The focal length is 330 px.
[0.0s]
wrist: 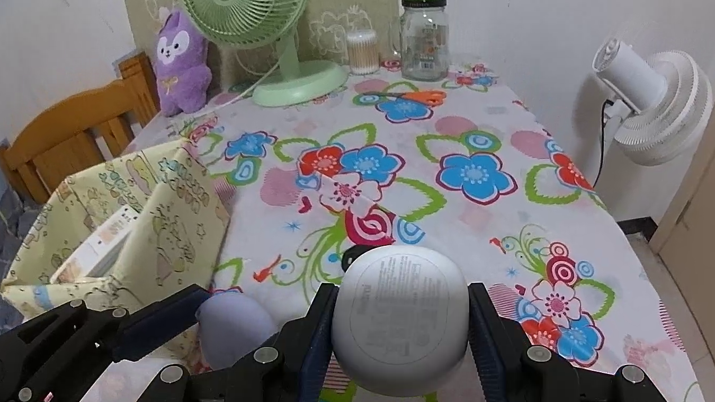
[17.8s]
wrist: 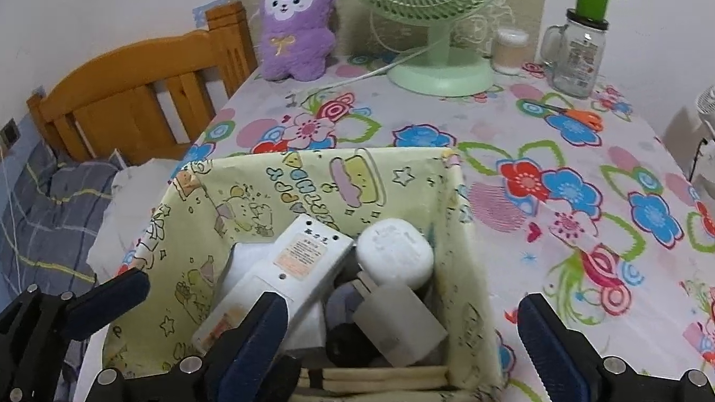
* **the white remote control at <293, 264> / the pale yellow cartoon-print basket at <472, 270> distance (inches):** 4.4
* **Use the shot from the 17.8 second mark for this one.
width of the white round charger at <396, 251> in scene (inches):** 2.1
